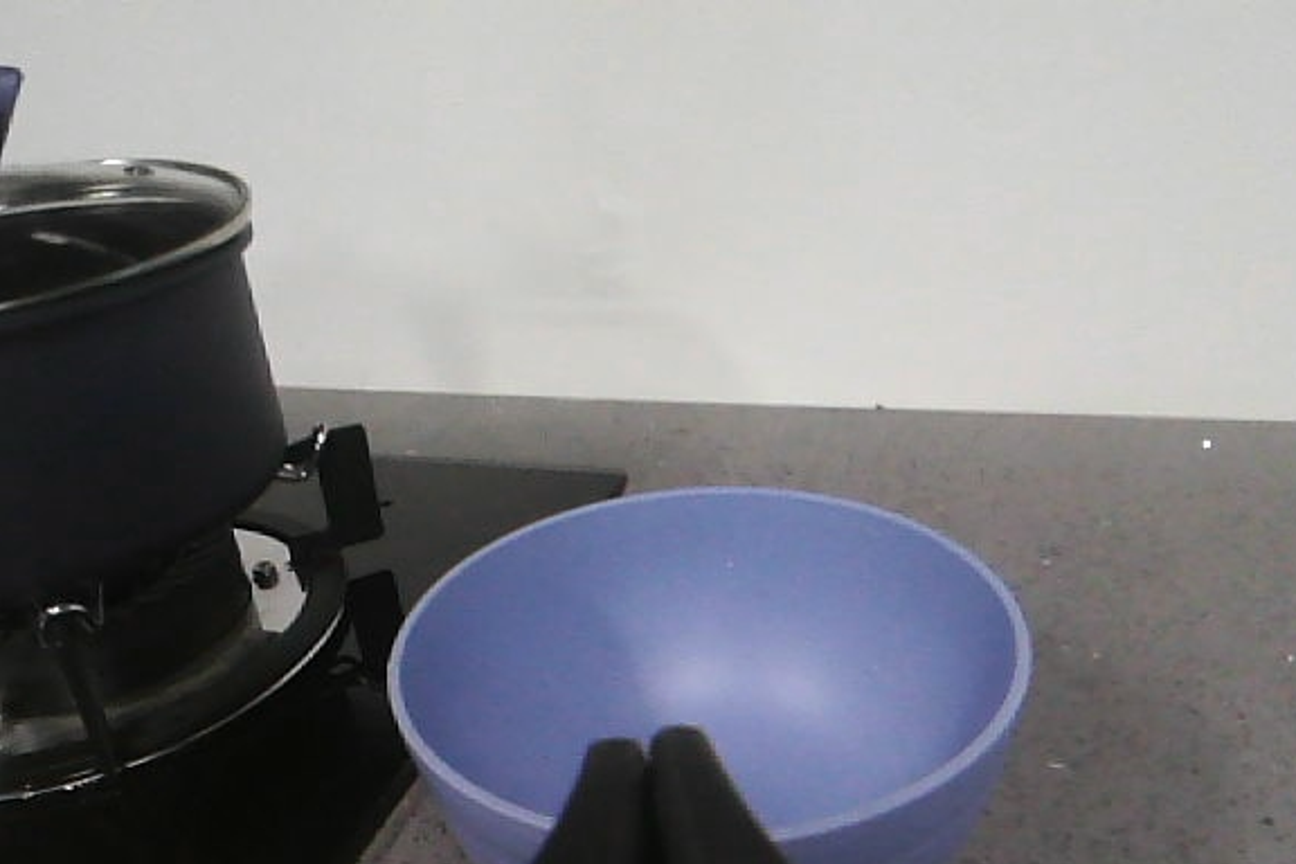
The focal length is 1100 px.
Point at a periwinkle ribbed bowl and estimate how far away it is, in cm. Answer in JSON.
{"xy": [840, 646], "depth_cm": 31.9}
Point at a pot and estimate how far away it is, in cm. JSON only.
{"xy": [106, 421], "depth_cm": 30.4}
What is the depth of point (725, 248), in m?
0.56
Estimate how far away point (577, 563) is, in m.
0.32
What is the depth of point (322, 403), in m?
0.63
